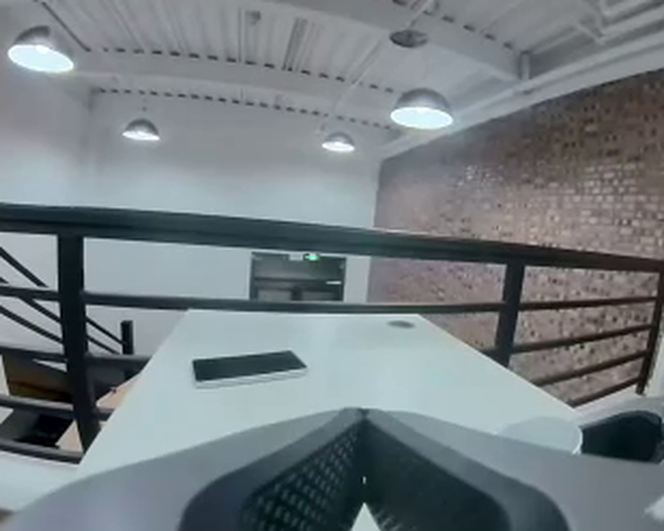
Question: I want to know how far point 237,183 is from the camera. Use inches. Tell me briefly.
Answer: The estimated depth of point 237,183 from the camera is 223.3 inches.

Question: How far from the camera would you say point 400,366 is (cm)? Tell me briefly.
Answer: Along the camera's viewing axis, point 400,366 is 54.1 centimetres out.

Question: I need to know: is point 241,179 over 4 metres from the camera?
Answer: yes

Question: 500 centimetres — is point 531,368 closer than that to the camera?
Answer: yes

